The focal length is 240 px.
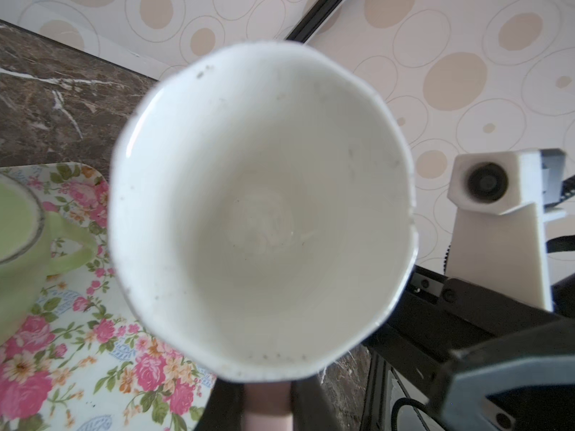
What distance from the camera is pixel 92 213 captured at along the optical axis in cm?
23.8

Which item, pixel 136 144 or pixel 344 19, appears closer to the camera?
pixel 136 144

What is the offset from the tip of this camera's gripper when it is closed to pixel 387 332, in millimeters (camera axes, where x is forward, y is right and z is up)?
(86, 80, -28)

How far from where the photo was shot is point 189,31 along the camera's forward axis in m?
0.458

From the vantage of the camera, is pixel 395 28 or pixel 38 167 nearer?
pixel 38 167

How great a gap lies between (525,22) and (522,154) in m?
0.552

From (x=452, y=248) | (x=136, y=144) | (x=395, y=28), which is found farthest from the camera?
(x=395, y=28)

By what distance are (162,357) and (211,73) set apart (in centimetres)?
25.7

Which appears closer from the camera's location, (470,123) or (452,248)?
(452,248)

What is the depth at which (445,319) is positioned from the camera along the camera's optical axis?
0.162 metres

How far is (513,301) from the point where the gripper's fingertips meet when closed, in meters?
0.130

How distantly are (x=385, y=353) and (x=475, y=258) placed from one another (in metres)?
0.083

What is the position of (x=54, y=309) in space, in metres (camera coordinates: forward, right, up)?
(0.178, -0.189, -0.071)

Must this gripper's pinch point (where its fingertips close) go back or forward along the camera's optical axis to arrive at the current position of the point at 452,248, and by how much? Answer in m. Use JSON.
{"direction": "forward", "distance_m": 0.077}

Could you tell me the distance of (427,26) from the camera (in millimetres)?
536

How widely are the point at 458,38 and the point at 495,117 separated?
0.167m

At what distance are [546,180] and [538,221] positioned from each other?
0.020 metres

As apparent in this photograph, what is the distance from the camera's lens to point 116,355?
19.8 centimetres

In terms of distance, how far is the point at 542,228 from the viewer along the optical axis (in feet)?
0.448

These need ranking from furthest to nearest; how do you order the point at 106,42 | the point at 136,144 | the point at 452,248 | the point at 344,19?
the point at 344,19 > the point at 106,42 > the point at 452,248 > the point at 136,144

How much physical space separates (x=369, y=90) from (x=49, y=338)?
0.846ft

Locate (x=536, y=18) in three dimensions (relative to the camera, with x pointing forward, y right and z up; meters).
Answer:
(0.475, 0.441, 0.331)

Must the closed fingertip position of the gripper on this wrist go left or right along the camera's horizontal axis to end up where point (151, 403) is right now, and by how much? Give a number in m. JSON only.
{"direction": "left", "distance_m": 0.111}

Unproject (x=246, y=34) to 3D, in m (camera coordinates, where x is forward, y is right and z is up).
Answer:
(0.543, -0.096, 0.387)

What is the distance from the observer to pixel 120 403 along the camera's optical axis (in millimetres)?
185

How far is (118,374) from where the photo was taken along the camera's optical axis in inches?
7.58

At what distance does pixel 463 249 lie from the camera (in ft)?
0.544
